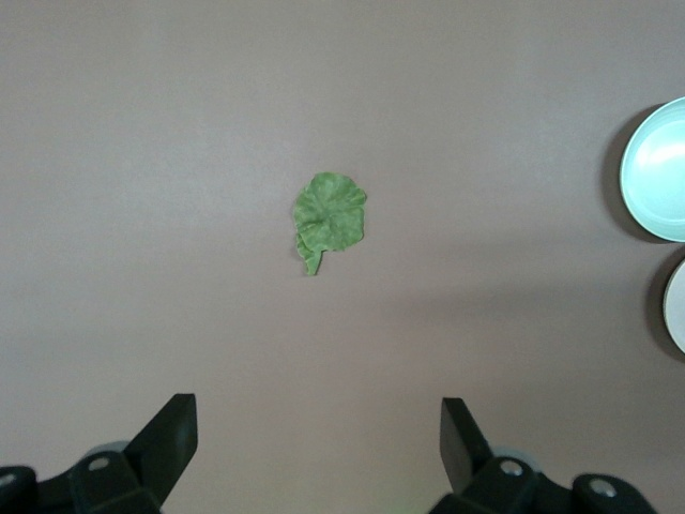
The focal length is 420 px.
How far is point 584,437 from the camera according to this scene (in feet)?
2.106

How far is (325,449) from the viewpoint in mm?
653

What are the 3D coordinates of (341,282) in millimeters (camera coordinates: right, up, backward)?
(-6, -31, -617)

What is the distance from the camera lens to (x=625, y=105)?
1.895ft

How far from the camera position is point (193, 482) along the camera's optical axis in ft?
2.183

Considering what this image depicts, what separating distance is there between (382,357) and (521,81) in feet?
1.453

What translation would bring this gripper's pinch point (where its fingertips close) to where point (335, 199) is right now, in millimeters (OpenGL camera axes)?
(-4, 151, -433)

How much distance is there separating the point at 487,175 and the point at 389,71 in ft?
0.662

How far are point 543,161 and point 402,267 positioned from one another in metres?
0.250

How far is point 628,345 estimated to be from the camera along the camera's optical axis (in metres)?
0.622

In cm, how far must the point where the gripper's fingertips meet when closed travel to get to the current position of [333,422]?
51.8

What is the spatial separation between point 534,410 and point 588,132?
1.381 feet

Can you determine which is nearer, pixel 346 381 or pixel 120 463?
pixel 120 463

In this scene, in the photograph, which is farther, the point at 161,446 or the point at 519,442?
the point at 519,442

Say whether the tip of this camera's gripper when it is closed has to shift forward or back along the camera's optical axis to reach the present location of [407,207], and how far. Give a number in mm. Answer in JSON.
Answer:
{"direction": "forward", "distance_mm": 437}

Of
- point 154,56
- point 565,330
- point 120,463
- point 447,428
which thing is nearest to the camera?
point 120,463

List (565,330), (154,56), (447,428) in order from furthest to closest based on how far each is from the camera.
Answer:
1. (565,330)
2. (154,56)
3. (447,428)

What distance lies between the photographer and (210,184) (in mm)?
602

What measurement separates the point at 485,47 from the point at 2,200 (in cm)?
73.2

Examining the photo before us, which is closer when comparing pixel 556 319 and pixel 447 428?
pixel 447 428

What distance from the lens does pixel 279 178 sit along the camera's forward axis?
0.599m

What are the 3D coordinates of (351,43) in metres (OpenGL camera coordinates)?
(0.008, 0.303, -0.573)

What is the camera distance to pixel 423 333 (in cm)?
62.5

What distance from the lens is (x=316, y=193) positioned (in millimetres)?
598

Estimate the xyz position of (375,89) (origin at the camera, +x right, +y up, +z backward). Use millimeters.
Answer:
(41, 242, -581)

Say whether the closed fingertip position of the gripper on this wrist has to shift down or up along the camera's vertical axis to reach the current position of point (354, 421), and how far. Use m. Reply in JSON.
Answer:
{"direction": "down", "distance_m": 0.187}

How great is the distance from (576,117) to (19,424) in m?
0.967
